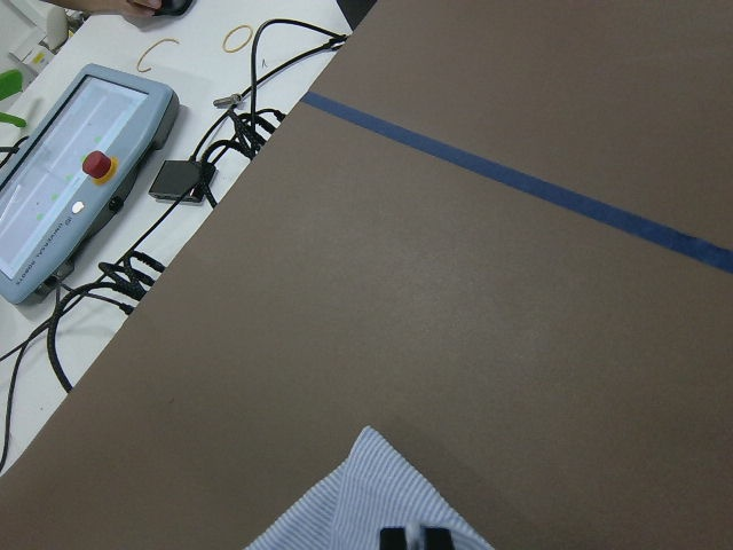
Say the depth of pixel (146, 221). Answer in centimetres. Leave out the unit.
57.0
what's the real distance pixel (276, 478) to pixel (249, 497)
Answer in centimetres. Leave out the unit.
1.8
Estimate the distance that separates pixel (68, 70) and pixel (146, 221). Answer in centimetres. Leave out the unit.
42.8
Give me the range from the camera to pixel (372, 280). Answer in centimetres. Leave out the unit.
29.7
